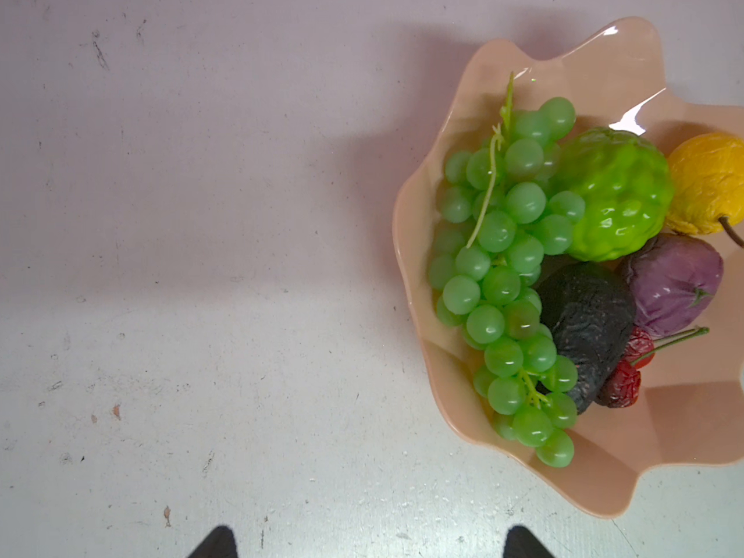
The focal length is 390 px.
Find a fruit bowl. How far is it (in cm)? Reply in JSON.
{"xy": [689, 421], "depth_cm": 23.7}
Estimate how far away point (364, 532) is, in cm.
24.8
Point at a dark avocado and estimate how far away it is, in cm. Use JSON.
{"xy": [588, 305], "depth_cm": 21.7}
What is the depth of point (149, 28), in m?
0.237
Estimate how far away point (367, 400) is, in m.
0.252
